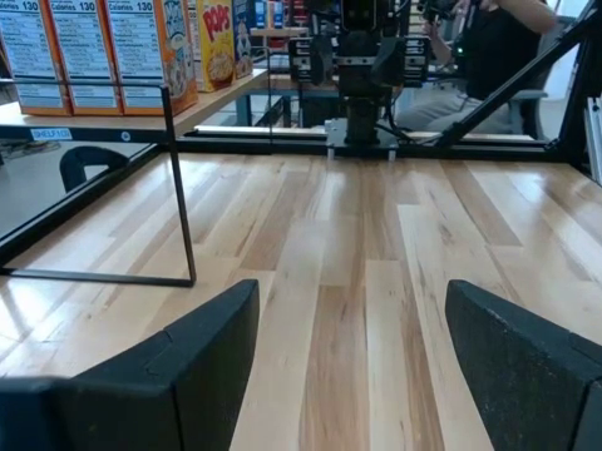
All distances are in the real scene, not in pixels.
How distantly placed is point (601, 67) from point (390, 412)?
66.2 cm

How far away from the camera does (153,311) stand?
35.6 cm

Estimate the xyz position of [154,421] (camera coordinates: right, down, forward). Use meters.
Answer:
(-0.019, 0.026, 0.054)

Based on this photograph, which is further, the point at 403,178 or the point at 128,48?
the point at 403,178

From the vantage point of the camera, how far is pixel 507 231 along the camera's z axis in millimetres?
471

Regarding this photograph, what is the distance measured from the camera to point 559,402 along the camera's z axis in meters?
0.061

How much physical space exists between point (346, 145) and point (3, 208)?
2743 mm

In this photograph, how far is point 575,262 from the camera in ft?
1.343

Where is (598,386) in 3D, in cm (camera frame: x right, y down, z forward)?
(4.2, 2.3, 5.4)

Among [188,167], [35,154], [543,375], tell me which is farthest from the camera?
[35,154]

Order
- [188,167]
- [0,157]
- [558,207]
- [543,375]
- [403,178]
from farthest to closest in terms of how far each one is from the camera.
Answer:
1. [0,157]
2. [188,167]
3. [403,178]
4. [558,207]
5. [543,375]

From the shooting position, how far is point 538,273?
0.392 meters

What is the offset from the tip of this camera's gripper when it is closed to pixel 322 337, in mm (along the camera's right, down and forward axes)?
(2, 69, 213)

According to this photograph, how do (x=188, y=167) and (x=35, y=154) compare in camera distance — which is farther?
(x=35, y=154)

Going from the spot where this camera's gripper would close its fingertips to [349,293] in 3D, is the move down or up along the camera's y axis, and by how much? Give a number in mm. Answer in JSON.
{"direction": "down", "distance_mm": 43}

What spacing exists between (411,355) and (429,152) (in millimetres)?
495

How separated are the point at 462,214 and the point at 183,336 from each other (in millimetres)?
496

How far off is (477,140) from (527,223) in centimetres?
30.0

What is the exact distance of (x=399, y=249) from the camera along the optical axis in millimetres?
438

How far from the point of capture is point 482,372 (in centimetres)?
8.5

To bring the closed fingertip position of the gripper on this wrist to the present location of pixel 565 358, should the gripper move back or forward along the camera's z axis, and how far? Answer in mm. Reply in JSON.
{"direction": "back", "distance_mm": 47}

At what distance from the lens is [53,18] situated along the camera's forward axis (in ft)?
1.065

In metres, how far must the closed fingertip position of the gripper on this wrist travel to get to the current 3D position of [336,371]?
0.201

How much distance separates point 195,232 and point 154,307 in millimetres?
138

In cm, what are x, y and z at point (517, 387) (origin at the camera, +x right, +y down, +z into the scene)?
(4.0, 3.0, 7.2)

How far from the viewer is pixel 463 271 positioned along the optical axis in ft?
1.313

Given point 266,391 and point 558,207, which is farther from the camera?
point 558,207
